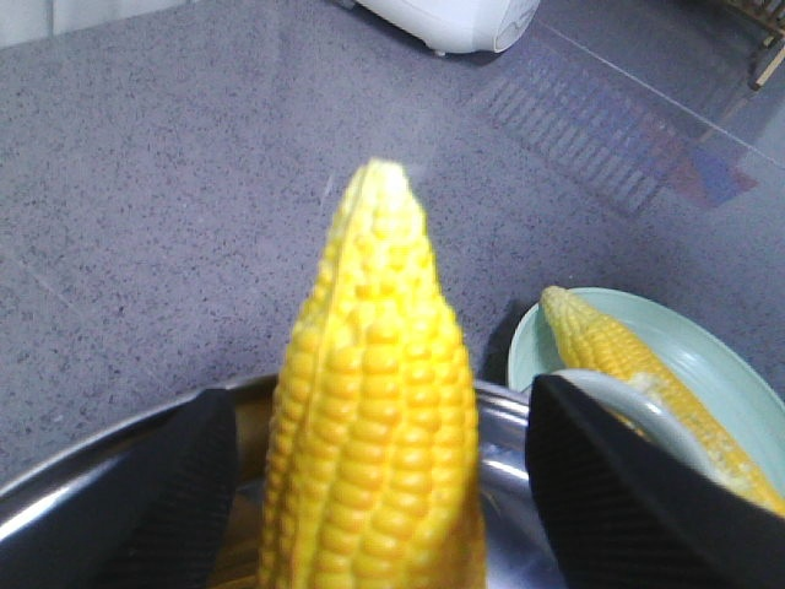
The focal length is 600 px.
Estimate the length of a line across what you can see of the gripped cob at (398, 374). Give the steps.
Physical size ~ 3.5 cm
Endpoints: (280, 374), (471, 374)
Size in the image = 471 - 280 = 191 px
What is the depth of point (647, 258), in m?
0.459
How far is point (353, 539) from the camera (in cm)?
9.7
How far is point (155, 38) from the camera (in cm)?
42.7
